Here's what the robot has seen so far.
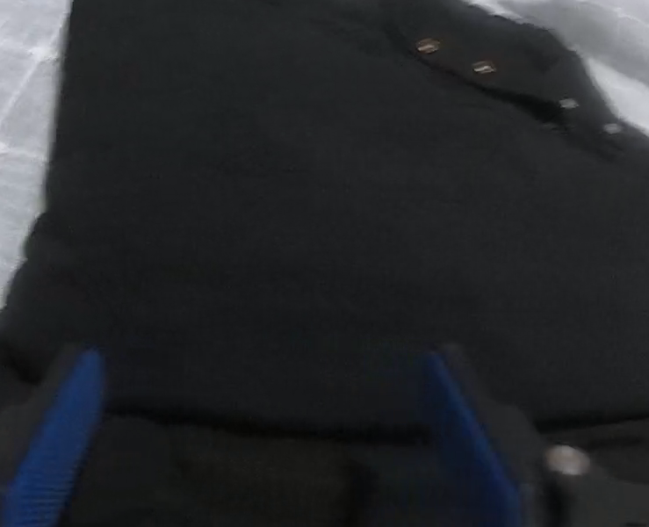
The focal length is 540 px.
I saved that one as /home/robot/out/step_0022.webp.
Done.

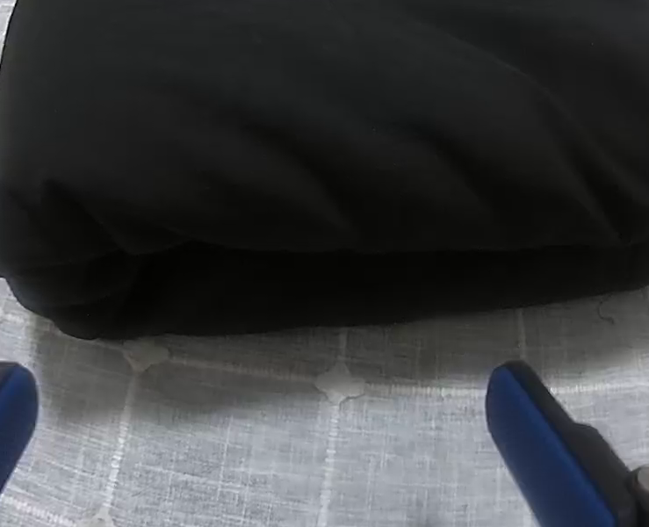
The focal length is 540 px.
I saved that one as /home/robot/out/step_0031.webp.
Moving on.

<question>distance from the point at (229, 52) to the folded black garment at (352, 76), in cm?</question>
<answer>Around 3.4cm</answer>
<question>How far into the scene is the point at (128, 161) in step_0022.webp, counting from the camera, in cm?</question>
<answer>Around 17.6cm</answer>
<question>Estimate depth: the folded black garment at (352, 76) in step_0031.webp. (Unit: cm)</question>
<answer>Around 14.0cm</answer>
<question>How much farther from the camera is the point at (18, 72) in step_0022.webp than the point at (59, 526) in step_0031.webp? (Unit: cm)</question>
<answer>5.9cm</answer>
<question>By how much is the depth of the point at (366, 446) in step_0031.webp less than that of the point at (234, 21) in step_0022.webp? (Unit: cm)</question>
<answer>8.4cm</answer>
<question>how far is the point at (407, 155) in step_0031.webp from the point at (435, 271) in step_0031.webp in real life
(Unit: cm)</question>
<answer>Around 5.5cm</answer>
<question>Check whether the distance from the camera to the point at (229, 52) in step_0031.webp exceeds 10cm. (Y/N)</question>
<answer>Y</answer>
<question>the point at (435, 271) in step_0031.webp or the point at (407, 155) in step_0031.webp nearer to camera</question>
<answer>The point at (407, 155) in step_0031.webp</answer>
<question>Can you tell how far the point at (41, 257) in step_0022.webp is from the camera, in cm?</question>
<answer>Around 14.5cm</answer>
